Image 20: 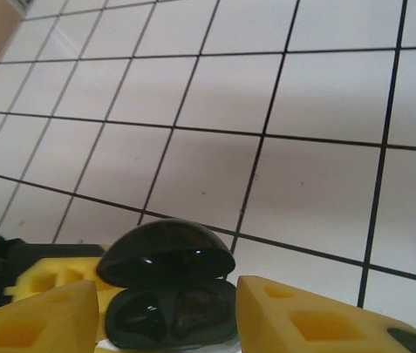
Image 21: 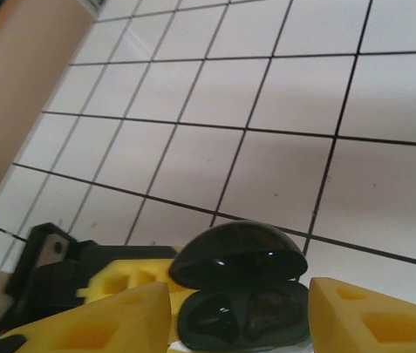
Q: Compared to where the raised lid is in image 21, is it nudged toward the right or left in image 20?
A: left
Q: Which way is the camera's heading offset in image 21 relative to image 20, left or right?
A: left
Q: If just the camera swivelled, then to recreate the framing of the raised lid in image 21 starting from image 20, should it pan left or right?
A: left
